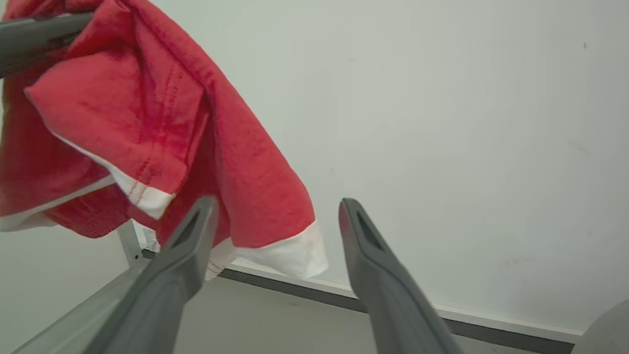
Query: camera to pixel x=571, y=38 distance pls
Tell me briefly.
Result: That's 19.0 inches.
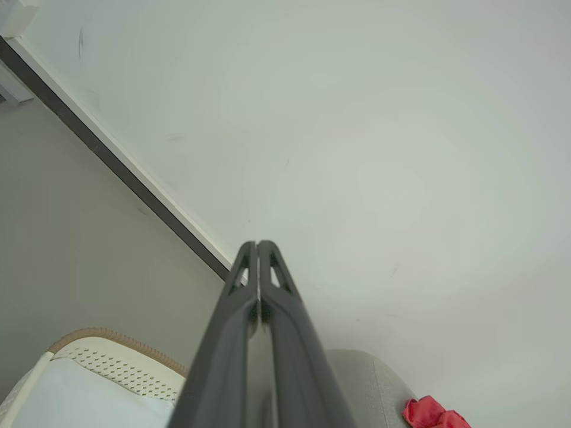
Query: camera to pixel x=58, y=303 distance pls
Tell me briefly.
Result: That's 17.2 inches.
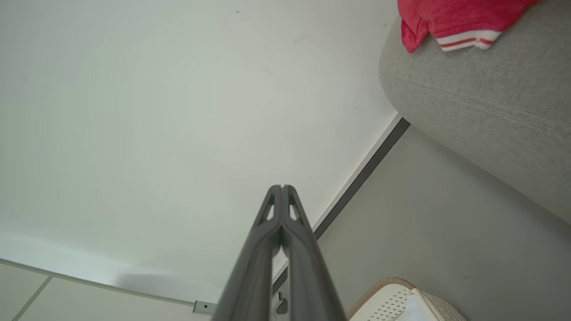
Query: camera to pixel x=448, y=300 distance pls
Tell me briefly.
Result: That's 17.0 inches.
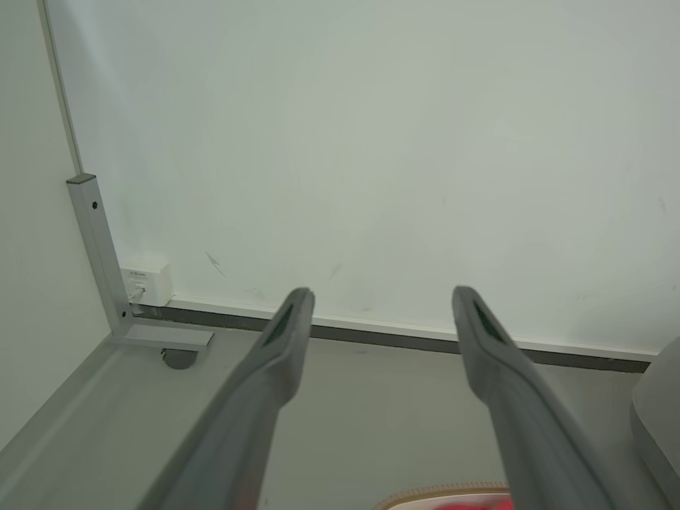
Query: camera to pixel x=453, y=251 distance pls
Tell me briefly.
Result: That's 27.5 inches.
